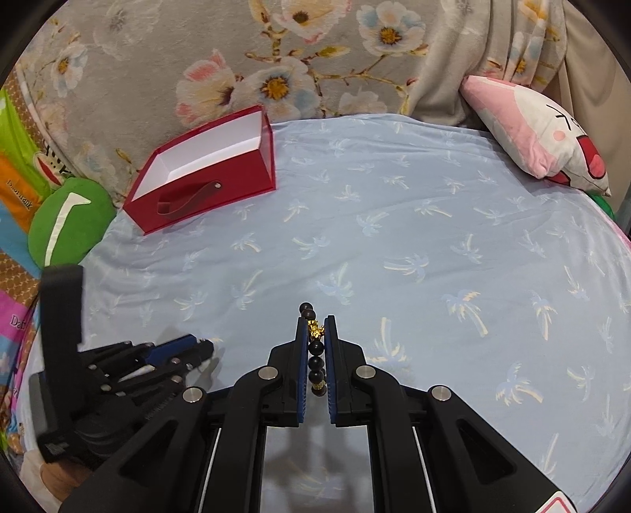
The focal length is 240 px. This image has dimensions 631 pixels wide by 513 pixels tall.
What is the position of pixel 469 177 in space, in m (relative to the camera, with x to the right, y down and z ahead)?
(0.274, -0.158, 0.358)

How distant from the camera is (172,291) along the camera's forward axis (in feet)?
0.980

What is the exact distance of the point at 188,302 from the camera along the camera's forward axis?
27.7 centimetres

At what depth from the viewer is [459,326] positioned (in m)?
0.191

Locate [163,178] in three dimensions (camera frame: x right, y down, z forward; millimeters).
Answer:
(-423, -238, 549)

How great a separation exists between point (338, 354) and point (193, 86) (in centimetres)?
64.2

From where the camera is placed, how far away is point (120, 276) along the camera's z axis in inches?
13.89

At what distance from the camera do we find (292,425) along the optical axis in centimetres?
6.1

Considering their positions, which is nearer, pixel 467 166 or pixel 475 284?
pixel 475 284

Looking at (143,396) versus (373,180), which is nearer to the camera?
(143,396)

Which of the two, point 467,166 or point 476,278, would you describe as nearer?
point 476,278

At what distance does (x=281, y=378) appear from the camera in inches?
2.86

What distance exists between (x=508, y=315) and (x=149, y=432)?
0.271 meters

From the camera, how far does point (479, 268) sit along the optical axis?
0.748ft

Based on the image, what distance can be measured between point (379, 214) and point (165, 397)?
0.315 metres

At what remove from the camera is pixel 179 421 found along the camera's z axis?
4.8 centimetres

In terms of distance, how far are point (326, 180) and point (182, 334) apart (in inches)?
13.30

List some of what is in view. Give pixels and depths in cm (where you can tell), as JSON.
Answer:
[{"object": "pink pillow", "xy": [540, 134]}, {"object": "black beaded bracelet", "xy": [316, 351]}, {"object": "green cushion", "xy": [69, 221]}, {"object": "bed", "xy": [368, 256], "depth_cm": 27.4}, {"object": "floral blanket", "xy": [237, 59]}]
